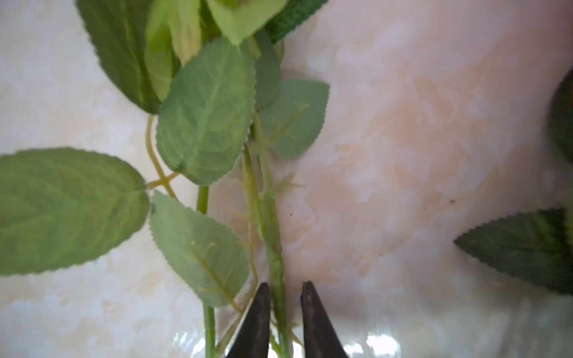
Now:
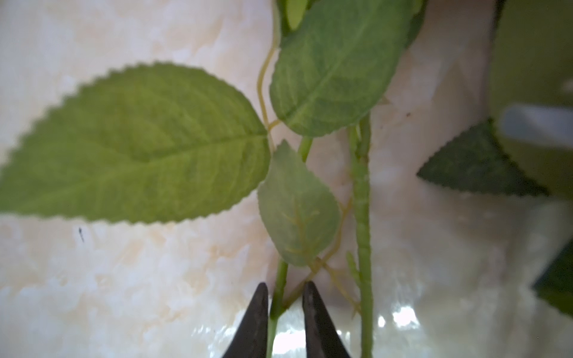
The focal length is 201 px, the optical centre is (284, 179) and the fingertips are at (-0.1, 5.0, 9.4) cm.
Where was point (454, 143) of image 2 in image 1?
[498, 223]
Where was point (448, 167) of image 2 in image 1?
[489, 244]
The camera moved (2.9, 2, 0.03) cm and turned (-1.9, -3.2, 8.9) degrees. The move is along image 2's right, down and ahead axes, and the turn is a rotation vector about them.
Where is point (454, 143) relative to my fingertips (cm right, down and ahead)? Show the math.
Match in image 1: (498, 223)
Lens distortion: small
With the camera's turn undone = (498, 223) rotated by (1.9, 3.2, -8.9) degrees = (527, 182)
Shift in x = 527 - 454 = 73 px
Pixels from centre = 527 - 284 = 243 px
Depth = (focal length * move right - pixels from centre * move ahead) / shift = (201 * 2.9 - 243 * 0.03) / 73 = (582.9 - 7.29) / 73 = 575.61 / 73 = 7.9 cm
Right of the camera = (x - centre x) * depth / focal length = (454 - 284) * 7.9 / 201 = 6.7 cm
Down from the camera = (y - centre y) * depth / focal length = (143 - 179) * 7.9 / 201 = -1.4 cm
From the fingertips = (right, down, depth) - fingertips = (6.7, -1.4, 7.9) - (-0.1, 5.0, 9.4) = (6.8, -6.4, -1.5) cm
Between the fingers? no
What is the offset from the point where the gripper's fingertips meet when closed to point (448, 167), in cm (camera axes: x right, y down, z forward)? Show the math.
Match in image 1: (489, 244)
Lens distortion: small
With the camera's turn undone = (489, 244) rotated by (1.9, 3.2, -8.9) degrees = (519, 206)
Shift in x = 519 - 448 = 71 px
Pixels from centre = 519 - 284 = 235 px
Depth = (focal length * move right - pixels from centre * move ahead) / shift = (201 * 2.9 - 235 * 0.03) / 71 = (582.9 - 7.05) / 71 = 575.85 / 71 = 8.1 cm
Right of the camera = (x - centre x) * depth / focal length = (448 - 284) * 8.1 / 201 = 6.6 cm
Down from the camera = (y - centre y) * depth / focal length = (167 - 179) * 8.1 / 201 = -0.5 cm
From the fingertips = (right, down, depth) - fingertips = (6.6, -0.5, 8.1) - (-0.1, 5.0, 9.4) = (6.7, -5.5, -1.3) cm
Between the fingers? no
